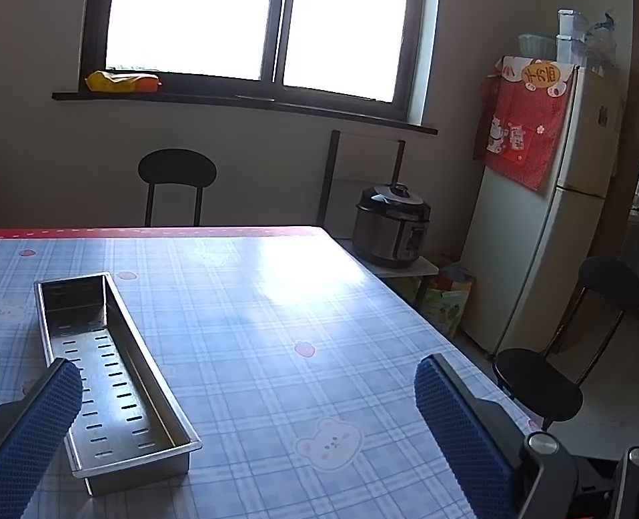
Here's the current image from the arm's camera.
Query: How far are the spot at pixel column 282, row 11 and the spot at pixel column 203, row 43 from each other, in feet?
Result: 1.1 ft
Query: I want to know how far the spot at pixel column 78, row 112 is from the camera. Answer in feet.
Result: 3.7 ft
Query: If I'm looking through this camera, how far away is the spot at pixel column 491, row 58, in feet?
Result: 5.7 ft
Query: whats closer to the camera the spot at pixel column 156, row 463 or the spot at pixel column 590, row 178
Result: the spot at pixel column 156, row 463
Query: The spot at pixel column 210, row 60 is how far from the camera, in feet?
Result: 4.5 ft
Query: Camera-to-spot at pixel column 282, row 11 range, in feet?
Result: 4.6 ft
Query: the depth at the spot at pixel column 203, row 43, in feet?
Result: 4.4 ft
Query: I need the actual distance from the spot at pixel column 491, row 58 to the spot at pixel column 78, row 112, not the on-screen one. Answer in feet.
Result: 6.1 ft
